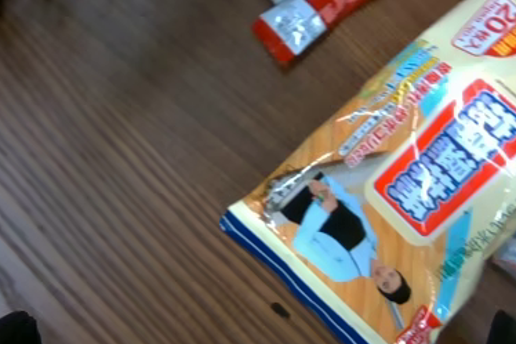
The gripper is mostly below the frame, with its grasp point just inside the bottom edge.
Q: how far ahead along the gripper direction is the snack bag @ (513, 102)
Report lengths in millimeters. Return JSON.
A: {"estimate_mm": 152}
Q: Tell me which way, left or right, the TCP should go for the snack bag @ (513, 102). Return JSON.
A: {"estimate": "right"}
